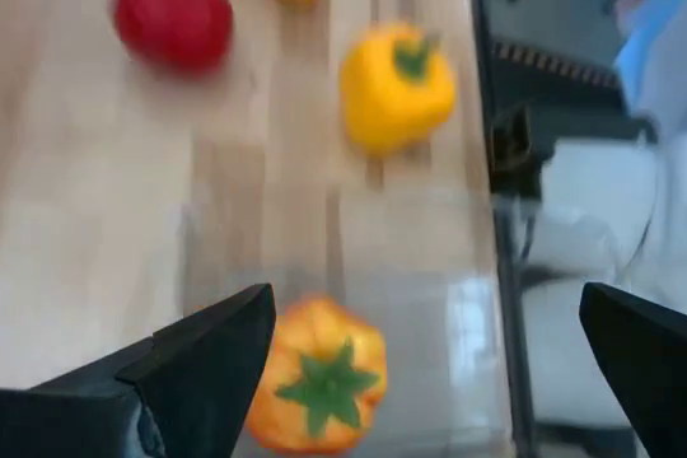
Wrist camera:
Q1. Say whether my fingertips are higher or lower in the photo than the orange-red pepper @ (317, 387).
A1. higher

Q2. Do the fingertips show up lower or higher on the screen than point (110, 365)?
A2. higher

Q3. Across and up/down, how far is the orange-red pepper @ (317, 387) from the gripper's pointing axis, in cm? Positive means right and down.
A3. (-4.6, 8.4)

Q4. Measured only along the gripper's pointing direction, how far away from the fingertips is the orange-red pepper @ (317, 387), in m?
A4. 0.067

